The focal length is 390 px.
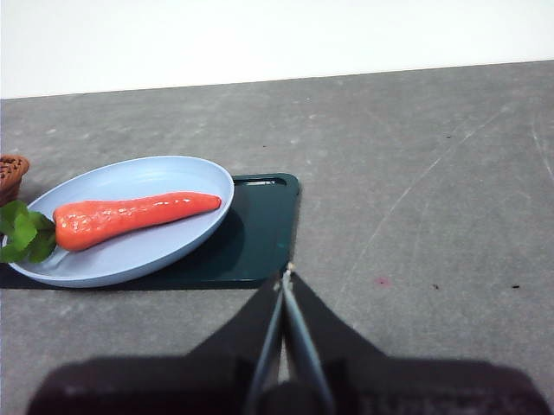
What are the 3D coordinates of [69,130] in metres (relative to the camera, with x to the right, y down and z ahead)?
(-0.346, -0.122, 0.634)

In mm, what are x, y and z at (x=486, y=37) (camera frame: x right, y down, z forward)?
(343, -286, 662)

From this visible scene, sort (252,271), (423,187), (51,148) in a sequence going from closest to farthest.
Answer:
(252,271) < (423,187) < (51,148)

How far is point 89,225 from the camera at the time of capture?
0.325 meters

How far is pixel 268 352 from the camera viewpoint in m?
0.091

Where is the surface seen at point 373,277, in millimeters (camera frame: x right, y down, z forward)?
(67, 53, 292)

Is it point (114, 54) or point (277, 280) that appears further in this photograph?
point (114, 54)

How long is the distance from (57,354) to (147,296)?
0.222 feet

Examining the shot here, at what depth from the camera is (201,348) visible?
82 mm

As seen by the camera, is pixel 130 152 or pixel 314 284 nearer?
pixel 314 284

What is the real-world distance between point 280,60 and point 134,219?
496 millimetres

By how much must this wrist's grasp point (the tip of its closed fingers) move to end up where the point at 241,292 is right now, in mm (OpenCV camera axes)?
(-33, 35, 170)

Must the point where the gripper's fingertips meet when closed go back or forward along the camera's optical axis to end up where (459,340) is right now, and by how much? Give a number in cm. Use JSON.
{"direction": "forward", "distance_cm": 11.7}

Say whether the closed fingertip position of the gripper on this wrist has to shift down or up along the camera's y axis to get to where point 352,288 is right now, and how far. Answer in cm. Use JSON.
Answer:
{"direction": "down", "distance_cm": 3.0}

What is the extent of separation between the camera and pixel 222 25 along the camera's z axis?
0.706 meters

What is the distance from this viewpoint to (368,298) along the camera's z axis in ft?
0.903

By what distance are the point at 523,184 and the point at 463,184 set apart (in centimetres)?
5.2

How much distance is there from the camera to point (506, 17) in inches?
25.26

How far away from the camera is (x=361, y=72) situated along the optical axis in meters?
0.721

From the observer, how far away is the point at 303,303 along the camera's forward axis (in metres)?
0.103

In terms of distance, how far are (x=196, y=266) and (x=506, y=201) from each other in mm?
276

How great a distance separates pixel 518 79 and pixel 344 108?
0.280 metres

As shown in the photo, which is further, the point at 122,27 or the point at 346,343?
the point at 122,27

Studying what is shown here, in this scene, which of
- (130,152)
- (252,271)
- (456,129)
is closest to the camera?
(252,271)

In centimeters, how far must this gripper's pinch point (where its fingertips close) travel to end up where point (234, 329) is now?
3.6

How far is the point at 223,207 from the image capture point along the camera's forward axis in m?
0.333

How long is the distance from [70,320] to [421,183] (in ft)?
1.079
